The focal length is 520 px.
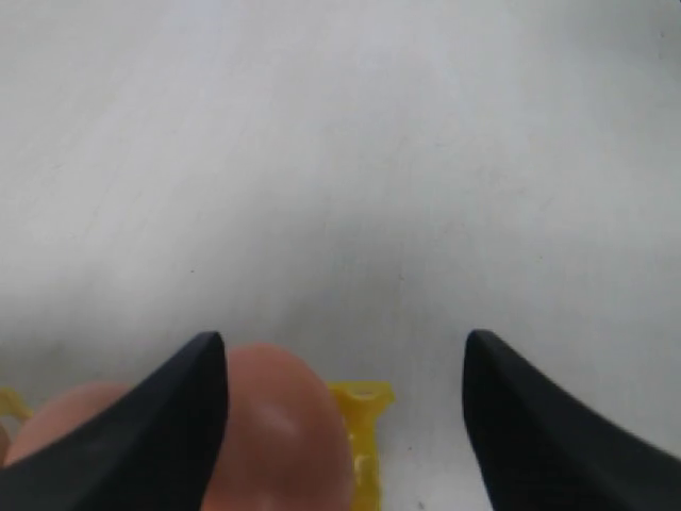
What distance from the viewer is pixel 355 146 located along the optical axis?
0.979ft

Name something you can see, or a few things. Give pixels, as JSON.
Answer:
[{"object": "egg", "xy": [280, 425]}]

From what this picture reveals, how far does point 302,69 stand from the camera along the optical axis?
340 mm

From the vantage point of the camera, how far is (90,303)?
224mm

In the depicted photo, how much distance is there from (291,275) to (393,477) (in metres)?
0.095

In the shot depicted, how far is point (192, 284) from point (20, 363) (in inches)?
2.77

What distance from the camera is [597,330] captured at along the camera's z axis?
235 millimetres

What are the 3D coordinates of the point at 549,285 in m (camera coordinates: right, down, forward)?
(0.099, 0.025, 0.248)

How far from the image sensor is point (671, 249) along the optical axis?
0.879 feet

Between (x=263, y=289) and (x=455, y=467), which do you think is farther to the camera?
(x=263, y=289)

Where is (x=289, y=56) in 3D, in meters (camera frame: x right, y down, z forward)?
(-0.032, -0.116, 0.348)

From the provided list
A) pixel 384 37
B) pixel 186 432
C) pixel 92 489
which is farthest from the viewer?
pixel 384 37

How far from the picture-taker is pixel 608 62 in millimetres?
369

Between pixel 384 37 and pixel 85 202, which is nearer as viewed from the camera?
pixel 85 202

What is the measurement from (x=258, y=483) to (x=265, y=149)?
0.192m

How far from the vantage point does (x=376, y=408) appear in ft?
0.647

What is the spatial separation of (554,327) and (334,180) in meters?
0.129

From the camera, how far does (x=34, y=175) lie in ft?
0.877
